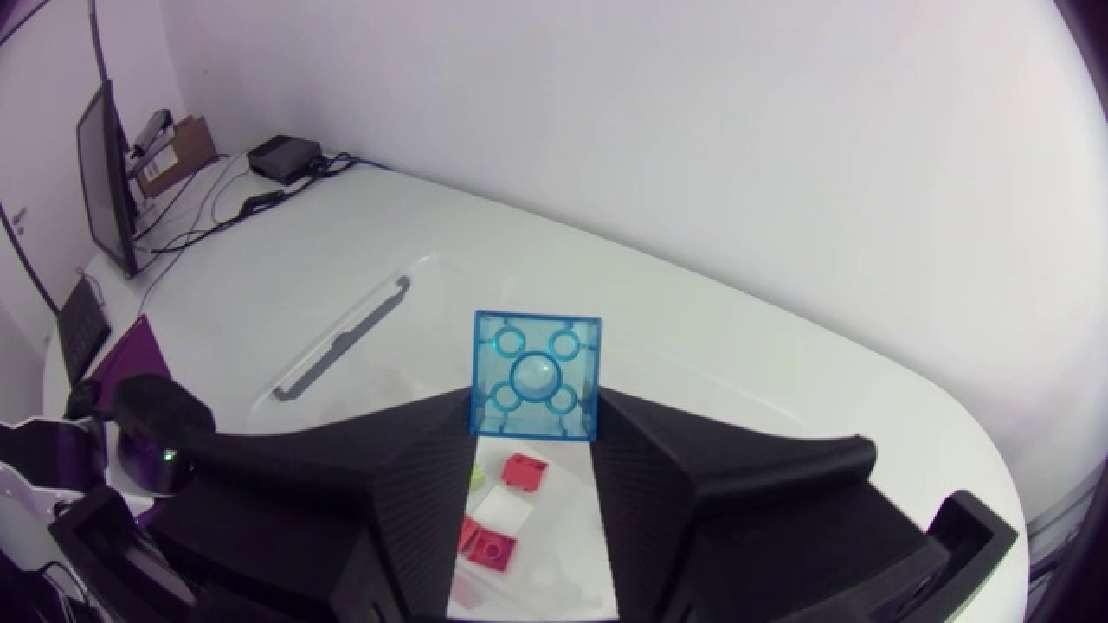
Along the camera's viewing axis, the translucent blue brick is 9.5 cm out.
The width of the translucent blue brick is 3.1 cm.
